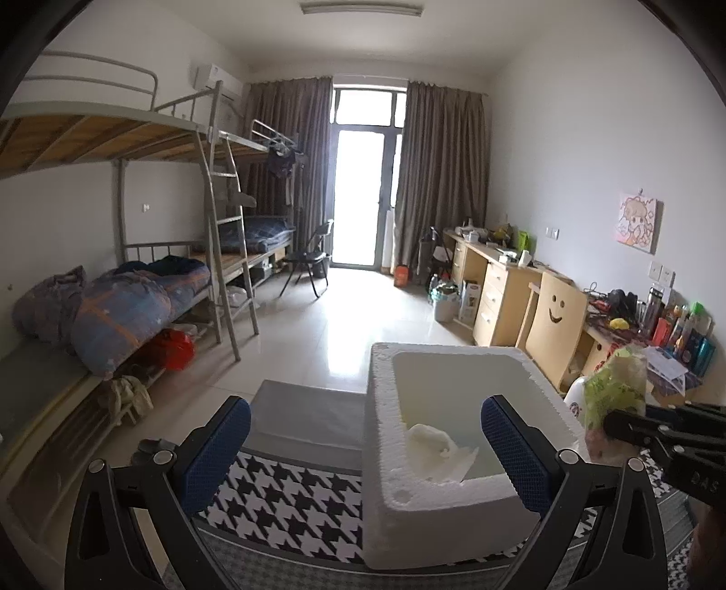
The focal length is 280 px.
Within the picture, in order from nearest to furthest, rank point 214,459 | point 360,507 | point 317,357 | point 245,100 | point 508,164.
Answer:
point 214,459, point 360,507, point 317,357, point 508,164, point 245,100

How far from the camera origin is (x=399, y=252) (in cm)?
356.2

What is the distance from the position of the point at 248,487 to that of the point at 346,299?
2611 millimetres

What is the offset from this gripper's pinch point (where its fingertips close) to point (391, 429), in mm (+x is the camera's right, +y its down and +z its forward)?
(18, 41, 45)

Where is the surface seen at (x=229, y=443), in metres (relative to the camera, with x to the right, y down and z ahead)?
(-0.048, 0.045, 0.084)

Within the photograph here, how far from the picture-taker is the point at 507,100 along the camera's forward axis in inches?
89.51

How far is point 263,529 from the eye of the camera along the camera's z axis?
21.6cm

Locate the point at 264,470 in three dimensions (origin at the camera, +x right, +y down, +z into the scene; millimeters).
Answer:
(-123, 189, 288)

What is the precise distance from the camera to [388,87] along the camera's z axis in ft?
9.174

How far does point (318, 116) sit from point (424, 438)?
12.722 feet

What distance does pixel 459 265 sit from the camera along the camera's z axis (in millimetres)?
2630

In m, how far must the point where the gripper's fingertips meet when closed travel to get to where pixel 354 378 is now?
1.605

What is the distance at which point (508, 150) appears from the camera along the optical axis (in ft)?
8.147

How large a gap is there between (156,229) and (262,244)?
1.144 m

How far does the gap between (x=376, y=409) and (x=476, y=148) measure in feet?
12.770

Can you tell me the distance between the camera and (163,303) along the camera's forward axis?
40.02 inches

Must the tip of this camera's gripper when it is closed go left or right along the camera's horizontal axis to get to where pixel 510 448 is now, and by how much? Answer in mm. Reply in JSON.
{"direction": "right", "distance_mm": 51}

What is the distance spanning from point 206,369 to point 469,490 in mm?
1802

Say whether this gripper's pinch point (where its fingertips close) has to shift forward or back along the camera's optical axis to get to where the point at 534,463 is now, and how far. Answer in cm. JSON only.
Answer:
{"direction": "back", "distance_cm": 6.7}

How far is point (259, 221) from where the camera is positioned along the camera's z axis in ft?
10.525

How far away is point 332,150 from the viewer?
3.223m

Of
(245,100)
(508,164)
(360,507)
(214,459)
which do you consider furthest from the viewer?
(245,100)

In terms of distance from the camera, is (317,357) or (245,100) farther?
(245,100)

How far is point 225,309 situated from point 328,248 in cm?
238.1

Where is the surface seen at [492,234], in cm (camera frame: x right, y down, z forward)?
(133.3, -85.4, 263.0)

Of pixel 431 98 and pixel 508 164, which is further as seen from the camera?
pixel 431 98

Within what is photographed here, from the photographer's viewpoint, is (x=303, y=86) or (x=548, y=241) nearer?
(x=548, y=241)
